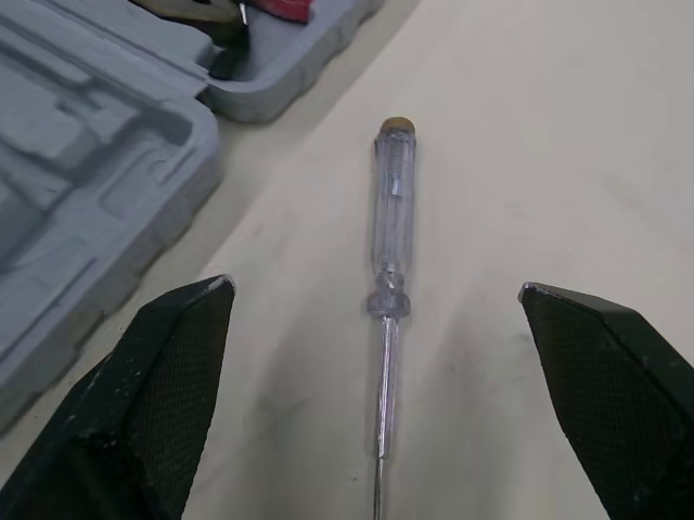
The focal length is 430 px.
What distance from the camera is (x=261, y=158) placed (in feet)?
0.479

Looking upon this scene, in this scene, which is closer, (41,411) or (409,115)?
(41,411)

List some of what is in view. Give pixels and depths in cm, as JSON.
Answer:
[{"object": "screwdriver", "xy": [392, 222], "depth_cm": 13.7}]

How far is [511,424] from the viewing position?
116 millimetres

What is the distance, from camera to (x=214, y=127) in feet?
0.420

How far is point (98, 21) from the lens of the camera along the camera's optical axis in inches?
5.76

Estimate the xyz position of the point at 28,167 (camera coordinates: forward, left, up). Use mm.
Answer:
(129, 98, 30)

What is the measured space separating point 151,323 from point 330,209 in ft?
0.261

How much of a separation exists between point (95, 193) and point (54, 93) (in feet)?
0.124

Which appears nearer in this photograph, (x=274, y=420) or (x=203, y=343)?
(x=203, y=343)

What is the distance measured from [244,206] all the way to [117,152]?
0.044 metres

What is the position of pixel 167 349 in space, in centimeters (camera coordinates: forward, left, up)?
(6.5, 2.8, -1.3)

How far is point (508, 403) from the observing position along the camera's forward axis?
0.388 ft

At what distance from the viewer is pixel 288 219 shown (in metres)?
0.137

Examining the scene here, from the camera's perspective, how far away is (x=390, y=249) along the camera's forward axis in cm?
13.4

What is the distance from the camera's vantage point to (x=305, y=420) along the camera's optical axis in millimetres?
115

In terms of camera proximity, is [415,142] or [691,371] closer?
[691,371]

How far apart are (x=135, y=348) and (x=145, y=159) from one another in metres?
0.091
